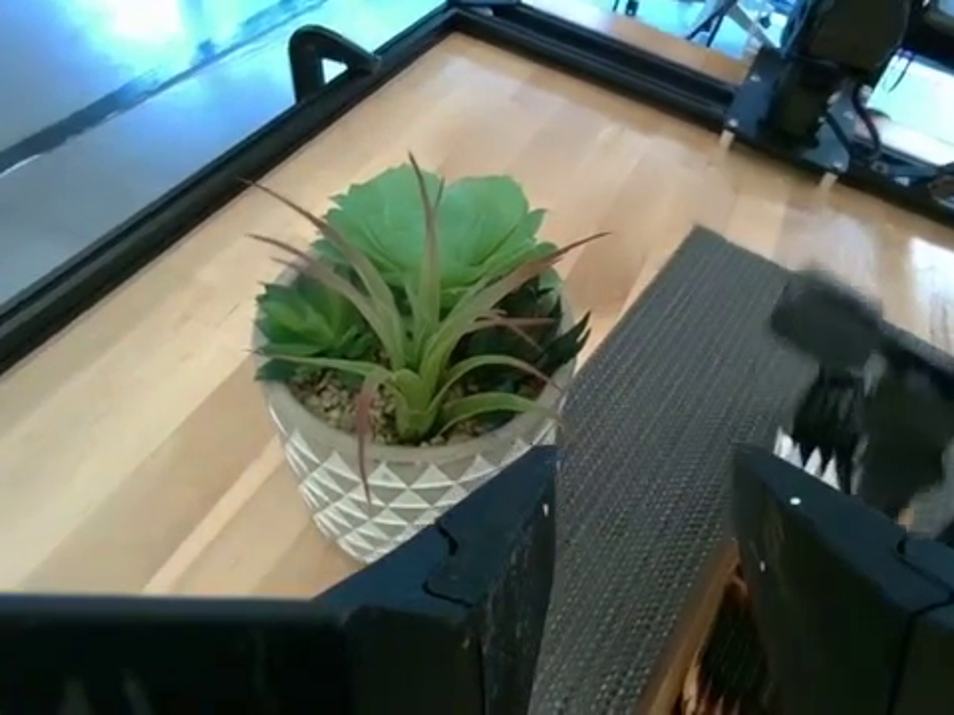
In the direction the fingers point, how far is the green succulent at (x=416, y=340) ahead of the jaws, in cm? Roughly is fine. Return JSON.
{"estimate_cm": 13}
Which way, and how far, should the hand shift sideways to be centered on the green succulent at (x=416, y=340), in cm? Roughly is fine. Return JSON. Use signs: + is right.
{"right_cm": -7}
